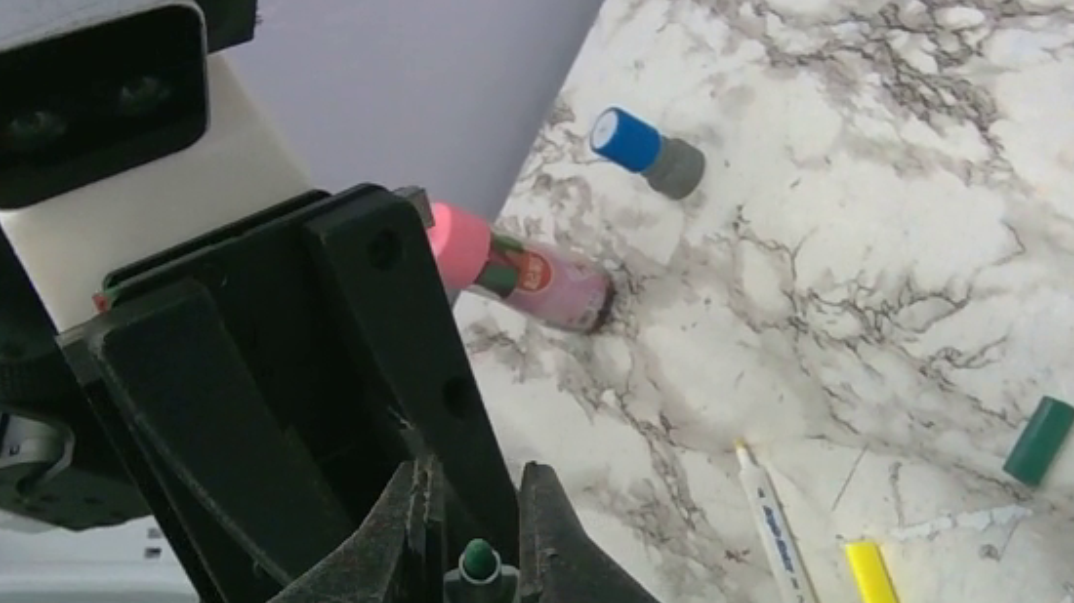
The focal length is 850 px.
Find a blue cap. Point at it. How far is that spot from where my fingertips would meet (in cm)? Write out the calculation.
Where the fingertips would meet: pixel (488, 480), depth ≈ 14.9 cm
Blue cap: pixel (625, 141), depth ≈ 46.3 cm
Forward = object depth - fingertip depth = 46.3 - 14.9 = 31.4 cm
Right of the fingertips ≈ 6.4 cm
Down from the fingertips ≈ -14.5 cm
Distance = √(forward² + right² + down²) = √(31.4² + 6.4² + (-14.5)²) = 35.2 cm
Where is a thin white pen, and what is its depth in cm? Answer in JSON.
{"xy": [785, 566], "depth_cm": 36.4}
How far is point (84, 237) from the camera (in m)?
0.157
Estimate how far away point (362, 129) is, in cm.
66.4
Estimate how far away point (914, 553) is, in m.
0.328
